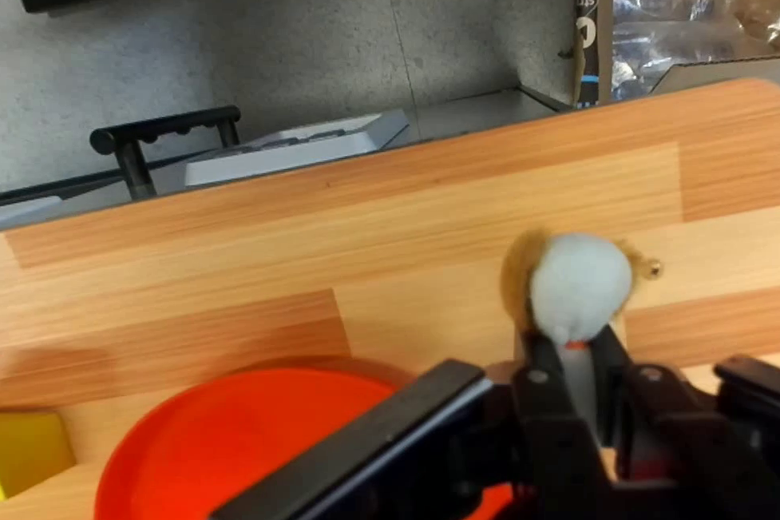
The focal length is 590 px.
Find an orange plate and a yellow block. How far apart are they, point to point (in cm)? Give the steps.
Orange plate: pixel (225, 432), depth ≈ 24.5 cm
Yellow block: pixel (12, 444), depth ≈ 23.1 cm
Offset across the image ≈ 7.8 cm
Depth offset = 24.5 - 23.1 = 1.4 cm
Straight-line distance = √(offset across the image² + depth offset²) = √(7.8² + 1.4²) = 7.9 cm
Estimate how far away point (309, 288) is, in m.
0.230
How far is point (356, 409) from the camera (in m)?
0.235
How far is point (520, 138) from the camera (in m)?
0.208
